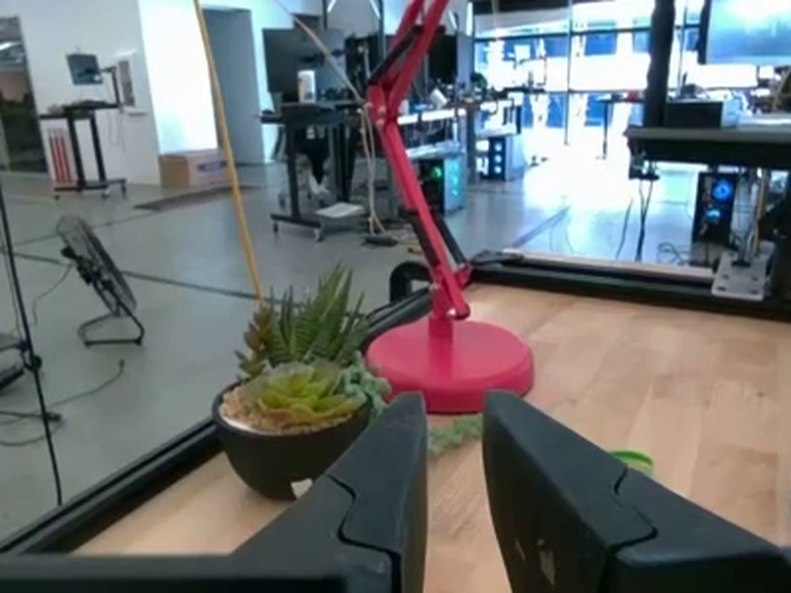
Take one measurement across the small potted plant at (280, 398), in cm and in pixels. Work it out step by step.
Real size ≈ 10.1 cm
Edges: (218, 427), (362, 361)
Size in the image = √((362 - 218)² + (427 - 361)²) = 158 px
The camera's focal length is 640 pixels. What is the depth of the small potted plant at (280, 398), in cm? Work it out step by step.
Depth = focal length · real size / size in the image = 640 · 10.1 / 158 = 40.9 cm
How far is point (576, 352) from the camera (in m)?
0.605
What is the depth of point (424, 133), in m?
4.137
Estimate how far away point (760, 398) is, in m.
0.508
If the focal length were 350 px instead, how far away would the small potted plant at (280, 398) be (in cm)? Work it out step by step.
Depth = focal length · real size / size in the image = 350 · 10.1 / 158 = 22.4 cm
